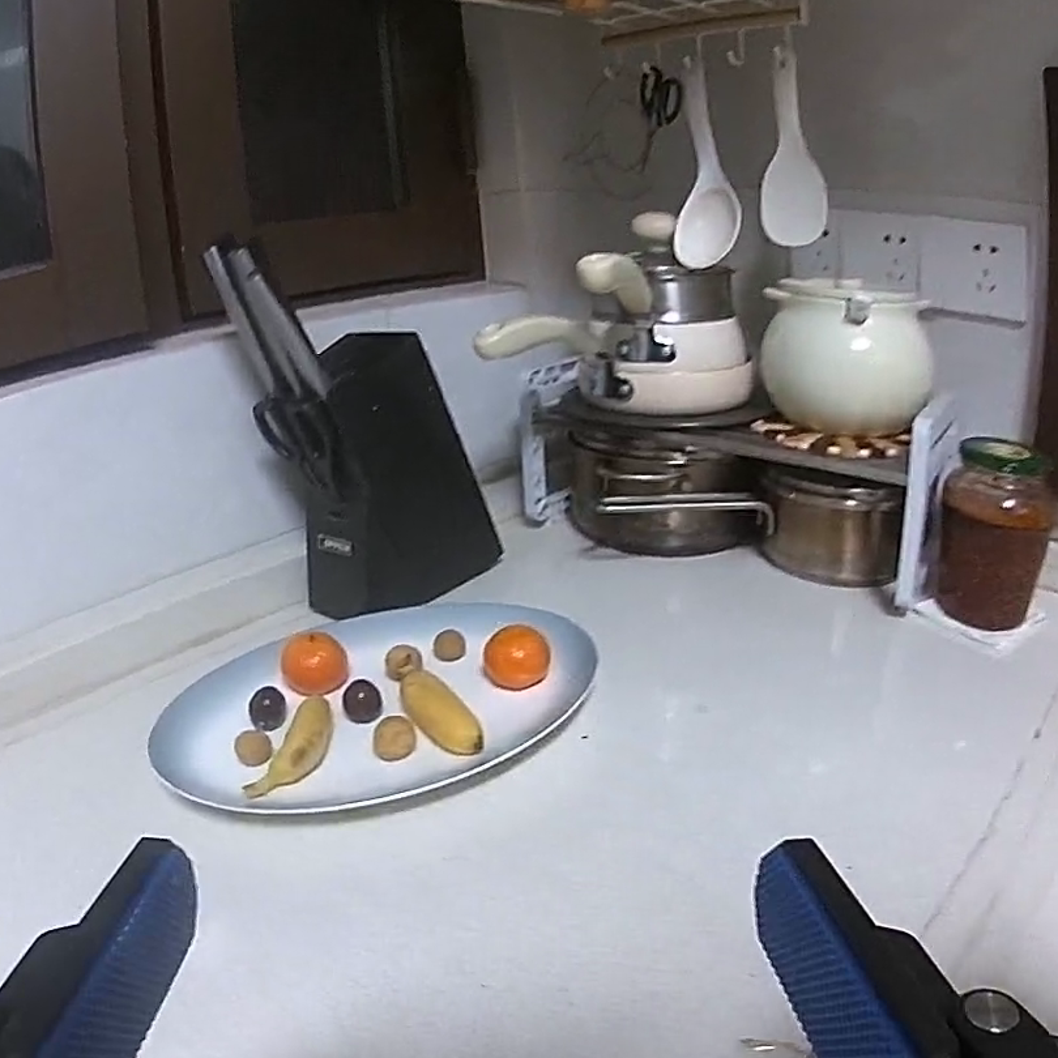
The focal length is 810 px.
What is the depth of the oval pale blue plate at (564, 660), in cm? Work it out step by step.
Real span ~ 30.6 cm
Edges: (147, 757), (599, 666)
Apparent span = sqrt((599 - 147)**2 + (757 - 666)**2) = 461 px
Depth = focal length * real span / apparent span = 810 * 30.6 / 461 = 53.8 cm
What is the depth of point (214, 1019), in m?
0.326
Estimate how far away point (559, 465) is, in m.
0.824
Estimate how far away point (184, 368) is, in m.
0.596
